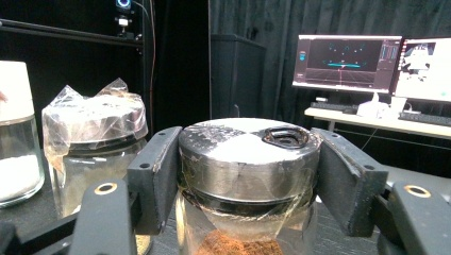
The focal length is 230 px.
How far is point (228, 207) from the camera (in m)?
0.063
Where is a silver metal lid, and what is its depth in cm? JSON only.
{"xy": [249, 156], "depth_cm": 6.3}
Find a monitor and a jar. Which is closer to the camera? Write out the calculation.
Monitor: pixel (347, 63), depth ≈ 150.4 cm
Jar: pixel (20, 156), depth ≈ 20.7 cm
Compare the depths: 20.7 < 150.4
Closer to the camera: jar
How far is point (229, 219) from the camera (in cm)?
6.4
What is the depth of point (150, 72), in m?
1.399
